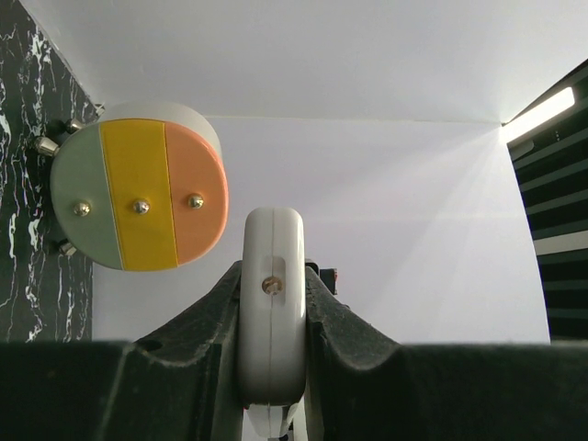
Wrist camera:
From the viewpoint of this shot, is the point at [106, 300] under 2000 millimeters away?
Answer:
yes
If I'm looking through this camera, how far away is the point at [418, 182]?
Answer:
939 millimeters
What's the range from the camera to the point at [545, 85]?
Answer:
886 millimeters
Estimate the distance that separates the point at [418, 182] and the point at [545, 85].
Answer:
337 millimeters
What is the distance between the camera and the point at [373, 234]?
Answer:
893 millimeters
